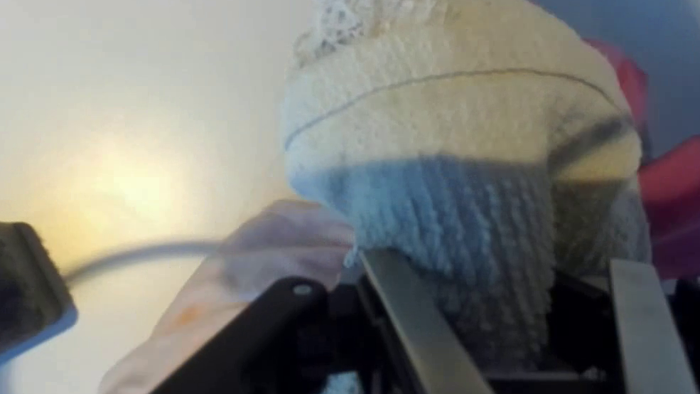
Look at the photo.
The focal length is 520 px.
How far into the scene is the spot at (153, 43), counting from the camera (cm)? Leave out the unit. 24.3
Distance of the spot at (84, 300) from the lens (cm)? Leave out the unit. 23.8
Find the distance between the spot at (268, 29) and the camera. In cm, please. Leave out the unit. 25.6
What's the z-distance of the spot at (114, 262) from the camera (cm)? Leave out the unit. 24.0
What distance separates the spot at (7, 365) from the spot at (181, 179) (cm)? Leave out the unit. 11.1
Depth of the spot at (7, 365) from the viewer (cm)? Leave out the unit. 23.1
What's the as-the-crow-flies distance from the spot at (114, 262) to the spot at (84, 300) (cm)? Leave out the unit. 2.1
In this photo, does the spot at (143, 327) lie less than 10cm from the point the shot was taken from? no
